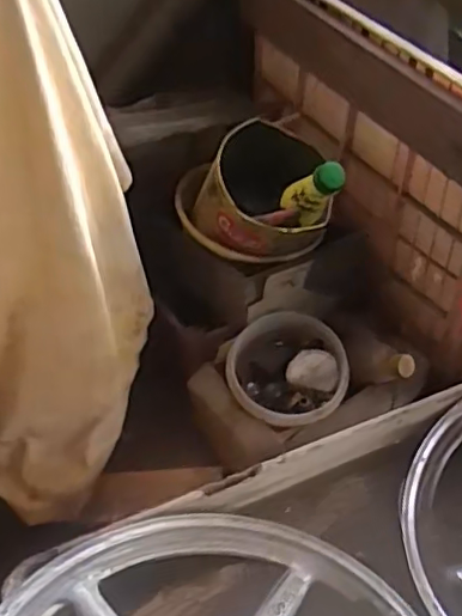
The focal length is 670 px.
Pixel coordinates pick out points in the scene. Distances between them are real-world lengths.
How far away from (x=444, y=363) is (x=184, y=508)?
43.7 centimetres

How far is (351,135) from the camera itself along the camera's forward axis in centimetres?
94.2

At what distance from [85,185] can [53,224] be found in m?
0.055

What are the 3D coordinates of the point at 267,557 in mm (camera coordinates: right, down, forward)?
(41, 272, 702)

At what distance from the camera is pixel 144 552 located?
68.4 centimetres

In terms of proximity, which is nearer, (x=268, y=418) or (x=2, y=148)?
(x=2, y=148)

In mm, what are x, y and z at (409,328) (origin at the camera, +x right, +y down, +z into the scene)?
(269, 33, 971)

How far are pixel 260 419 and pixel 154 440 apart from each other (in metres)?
0.174

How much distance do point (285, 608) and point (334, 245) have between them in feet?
1.540

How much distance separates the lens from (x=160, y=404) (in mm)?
915

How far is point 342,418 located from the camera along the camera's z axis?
81.1 cm

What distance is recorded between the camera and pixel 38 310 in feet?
2.416

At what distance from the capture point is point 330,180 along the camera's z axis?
0.720m

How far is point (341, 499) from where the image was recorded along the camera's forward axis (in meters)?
0.863

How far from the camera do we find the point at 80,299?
73.1 cm

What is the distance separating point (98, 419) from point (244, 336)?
20.0 cm

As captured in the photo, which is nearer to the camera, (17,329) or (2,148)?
(2,148)

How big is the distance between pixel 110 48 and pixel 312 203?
53.1 centimetres

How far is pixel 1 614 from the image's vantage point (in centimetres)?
58.3

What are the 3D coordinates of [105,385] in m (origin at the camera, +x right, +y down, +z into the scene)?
(-0.133, 0.091, 0.767)
